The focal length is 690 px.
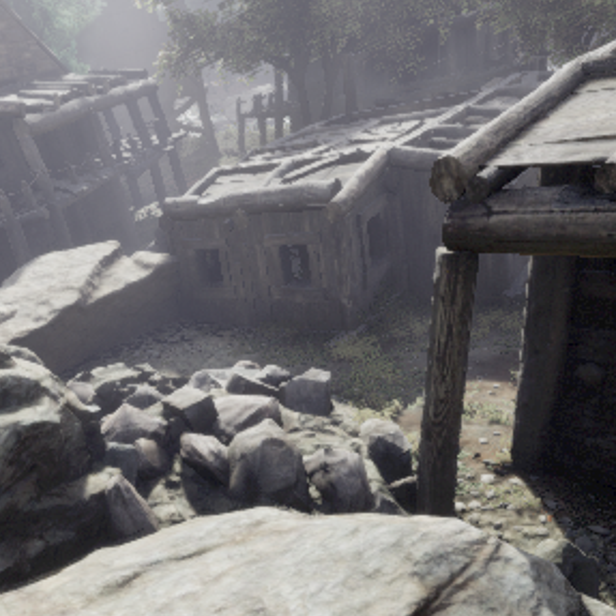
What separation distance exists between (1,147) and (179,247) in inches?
367

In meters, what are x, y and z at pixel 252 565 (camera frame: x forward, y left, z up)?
(6.00, 0.50, -2.35)

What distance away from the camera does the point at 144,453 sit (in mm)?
9056

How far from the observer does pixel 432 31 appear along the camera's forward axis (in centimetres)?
3636

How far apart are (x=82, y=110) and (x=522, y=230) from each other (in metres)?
19.6

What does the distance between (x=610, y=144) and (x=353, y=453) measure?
426 cm

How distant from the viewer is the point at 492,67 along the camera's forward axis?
120 ft

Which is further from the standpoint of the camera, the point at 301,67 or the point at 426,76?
the point at 426,76

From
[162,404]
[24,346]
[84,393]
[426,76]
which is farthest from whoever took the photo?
[426,76]

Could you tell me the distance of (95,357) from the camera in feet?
51.3

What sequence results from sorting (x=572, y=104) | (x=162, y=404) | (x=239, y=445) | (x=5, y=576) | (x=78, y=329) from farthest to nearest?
(x=78, y=329) → (x=162, y=404) → (x=239, y=445) → (x=572, y=104) → (x=5, y=576)

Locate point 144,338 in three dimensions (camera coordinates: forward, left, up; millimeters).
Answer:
(16525, 4006, -737)

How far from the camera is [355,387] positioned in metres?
12.9

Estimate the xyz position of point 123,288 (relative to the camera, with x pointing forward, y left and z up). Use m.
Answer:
(15.55, 4.24, 0.43)

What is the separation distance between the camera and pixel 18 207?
67.0ft

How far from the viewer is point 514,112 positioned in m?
7.97

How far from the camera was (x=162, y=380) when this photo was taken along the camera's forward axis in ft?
40.5

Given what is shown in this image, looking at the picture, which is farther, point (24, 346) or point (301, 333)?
point (301, 333)

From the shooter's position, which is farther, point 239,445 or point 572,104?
point 239,445

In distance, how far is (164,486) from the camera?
29.1 feet

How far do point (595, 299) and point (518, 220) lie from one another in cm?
273

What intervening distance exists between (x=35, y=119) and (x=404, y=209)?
11249 millimetres

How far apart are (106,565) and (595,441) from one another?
646cm
